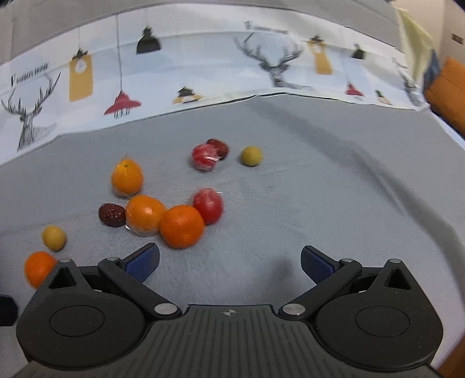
Going sideways from the right border of the picture to the wrapped red fruit @ [205, 157], would the path cross the dark date's horizontal position?
Answer: no
If I drag the wrapped red fruit @ [205, 157] straight toward the dark date, which way does it move in the image, right or left?
Answer: left
If you crop this photo from the bottom edge upward, is the dark date the last of the two to be cut away, compared with the wrapped red fruit @ [205, 157]?
Answer: no
A scanner reads this picture one horizontal line at a time, beginning with the top line. Which of the dark date or the wrapped red fruit @ [205, 157] does it reach first?
Answer: the wrapped red fruit
